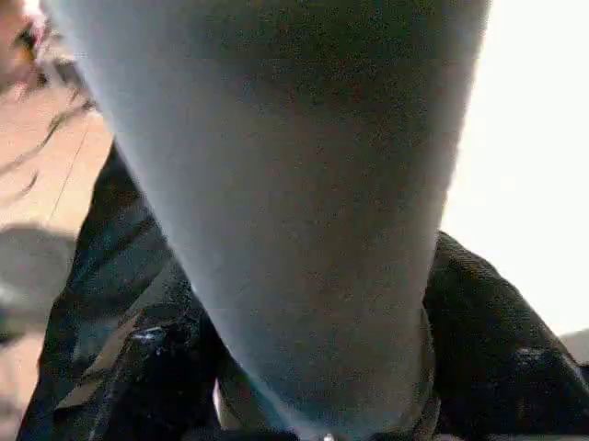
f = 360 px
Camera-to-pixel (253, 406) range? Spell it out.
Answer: eight centimetres
